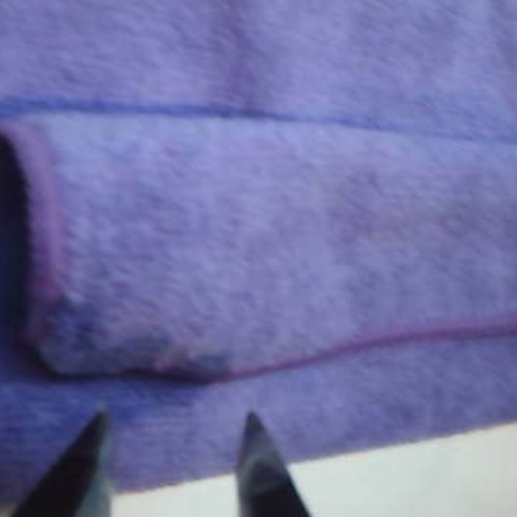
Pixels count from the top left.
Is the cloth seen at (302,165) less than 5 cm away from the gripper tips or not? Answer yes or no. no
